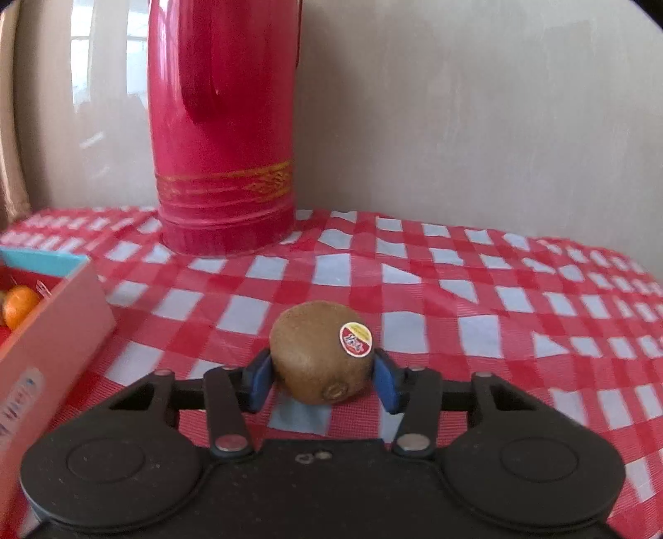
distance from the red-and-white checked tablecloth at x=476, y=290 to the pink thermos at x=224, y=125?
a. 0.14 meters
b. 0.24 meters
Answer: b. 0.24 meters
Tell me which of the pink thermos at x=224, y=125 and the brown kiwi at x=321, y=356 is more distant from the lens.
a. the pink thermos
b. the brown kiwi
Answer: a. the pink thermos
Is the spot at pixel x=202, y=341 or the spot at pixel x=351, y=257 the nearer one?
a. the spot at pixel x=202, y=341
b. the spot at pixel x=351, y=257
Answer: a. the spot at pixel x=202, y=341
